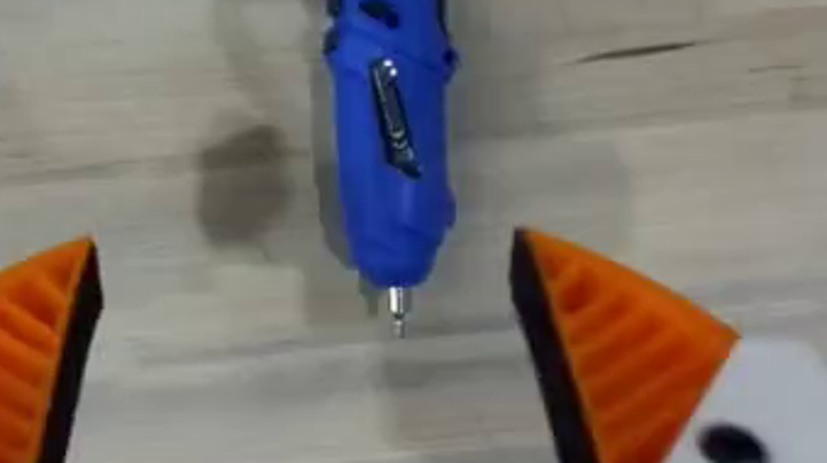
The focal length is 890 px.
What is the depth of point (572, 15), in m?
0.395
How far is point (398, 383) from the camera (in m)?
0.419
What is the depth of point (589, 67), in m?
0.398
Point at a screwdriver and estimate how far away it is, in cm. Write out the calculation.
Position in the image: (381, 42)
Opposite edges: (325, 63), (454, 54)
Size in pixels = √((454 − 325)² + (63 − 54)²) = 129 px
Actual size ≈ 5.3 cm
Distance = focal length × actual size ÷ size in pixels = 890 × 5.3 ÷ 129 = 36.6 cm
